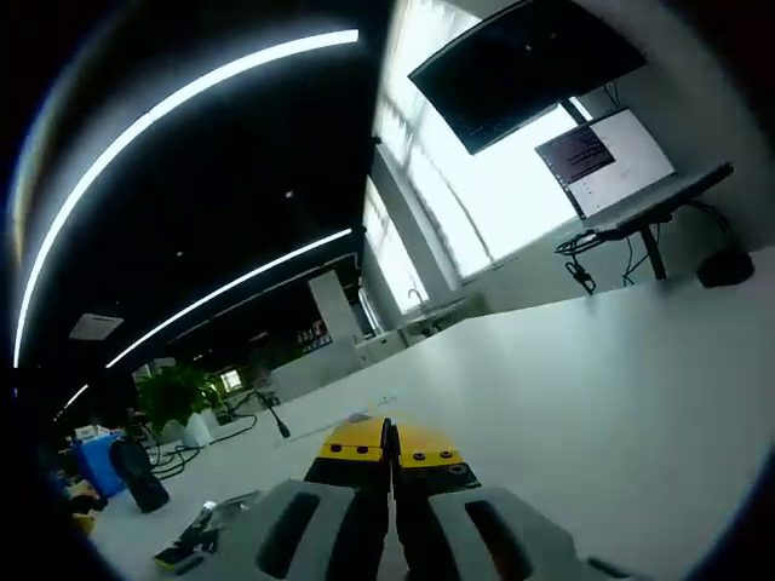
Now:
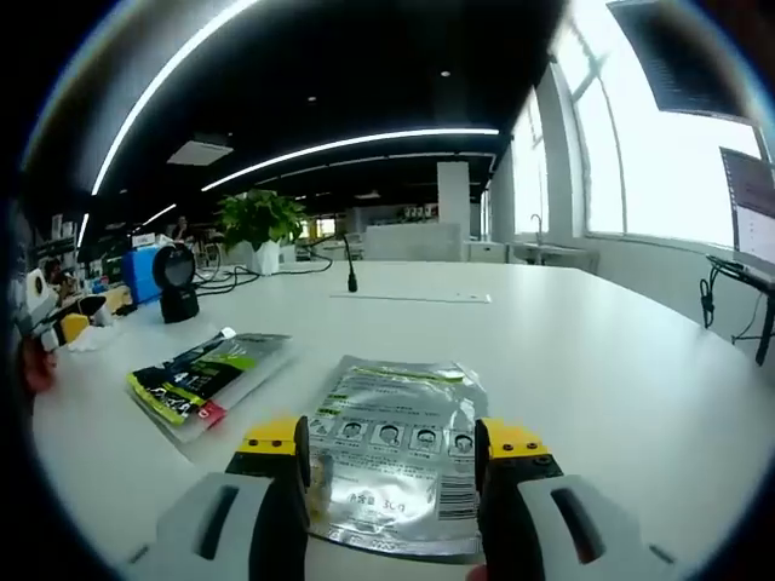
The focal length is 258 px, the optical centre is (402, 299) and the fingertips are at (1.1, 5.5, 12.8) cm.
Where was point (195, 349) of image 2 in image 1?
[192, 526]
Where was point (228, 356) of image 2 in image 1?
[227, 521]
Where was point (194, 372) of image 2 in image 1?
[206, 541]
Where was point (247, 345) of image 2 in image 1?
[236, 508]
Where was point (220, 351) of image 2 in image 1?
[217, 519]
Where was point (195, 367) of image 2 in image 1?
[204, 537]
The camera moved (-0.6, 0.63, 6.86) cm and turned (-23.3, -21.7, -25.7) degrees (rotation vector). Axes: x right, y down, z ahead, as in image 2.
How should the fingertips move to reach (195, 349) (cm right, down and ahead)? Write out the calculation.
In image 1: (192, 526)
Lens distortion: too large to triangulate
Depth ≈ 20.4 cm
Right of the camera ≈ -22.0 cm
Down from the camera ≈ 5.3 cm
From the fingertips = (right, down, depth) - fingertips = (-22.0, 5.3, 20.4) - (1.1, 5.5, 12.8) = (-23.1, -0.2, 7.6) cm
Is that point where the fingertips would close? no
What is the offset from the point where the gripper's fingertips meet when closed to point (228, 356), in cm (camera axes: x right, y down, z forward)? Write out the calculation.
In image 1: (227, 521)
Lens distortion: too large to triangulate
Depth ≈ 18.8 cm
Right of the camera ≈ -15.6 cm
Down from the camera ≈ 5.1 cm
From the fingertips = (right, down, depth) - fingertips = (-15.6, 5.1, 18.8) - (1.1, 5.5, 12.8) = (-16.7, -0.4, 6.0) cm
Is that point where the fingertips would close? no
